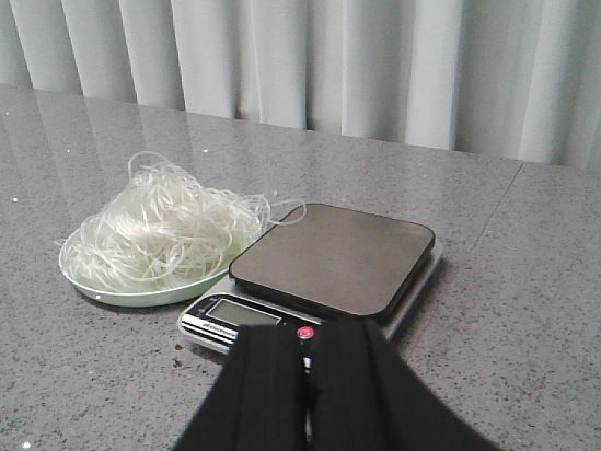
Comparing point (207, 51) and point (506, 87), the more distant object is point (207, 51).
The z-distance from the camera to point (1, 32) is 1122 millimeters.
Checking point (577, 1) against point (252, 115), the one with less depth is point (577, 1).
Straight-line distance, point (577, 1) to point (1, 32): 1077 millimeters.
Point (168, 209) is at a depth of 458 millimeters.
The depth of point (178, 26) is 873 millimeters.
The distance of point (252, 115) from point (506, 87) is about 402 millimeters.
